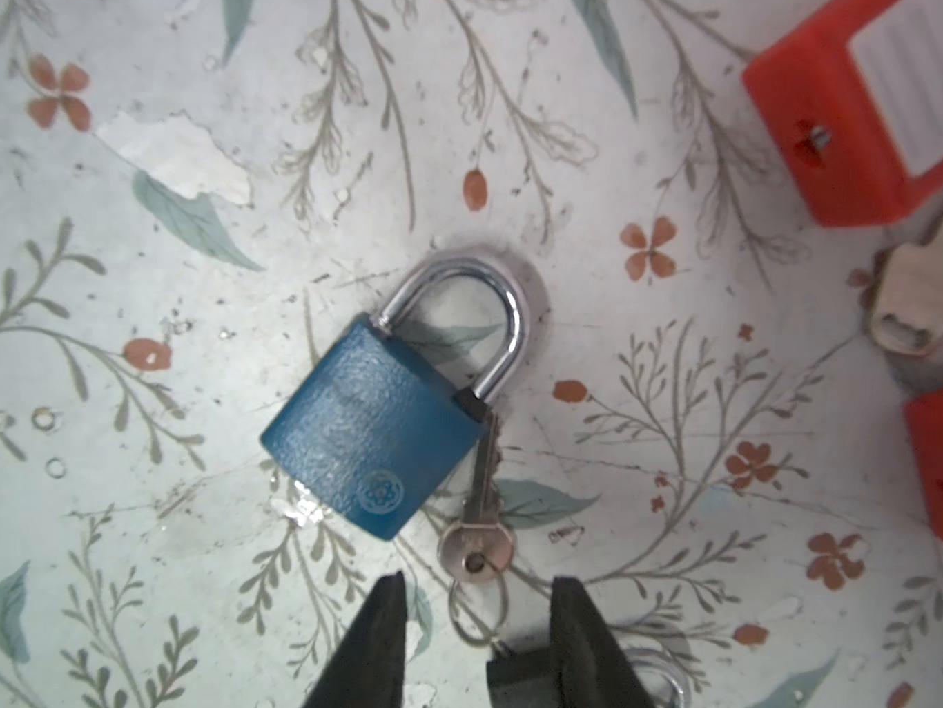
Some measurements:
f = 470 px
Operator: To find the blue padlock at column 366, row 433 in the image after spotting the pale key at column 926, row 288, should I look right or left?
Robot: left
Operator: Packing a shelf left to right in the order shown in the photo, does the blue padlock at column 366, row 433 go in before or after the pale key at column 926, row 288?
Robot: before
Operator: After applying np.flipud to the image, which would appear higher, the blue padlock at column 366, row 433 or the pale key at column 926, row 288?
Robot: the blue padlock
